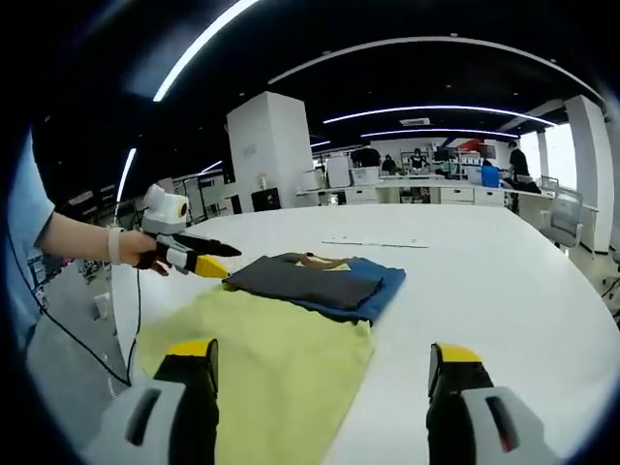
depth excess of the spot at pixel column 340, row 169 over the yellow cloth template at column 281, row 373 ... 220.1 cm.
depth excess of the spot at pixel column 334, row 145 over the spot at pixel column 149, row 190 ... 549.1 cm.
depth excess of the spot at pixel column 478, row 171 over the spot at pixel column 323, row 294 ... 156.9 cm.
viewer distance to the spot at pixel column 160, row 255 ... 23.5 cm.
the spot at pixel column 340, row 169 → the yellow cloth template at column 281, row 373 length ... 248.8 cm.
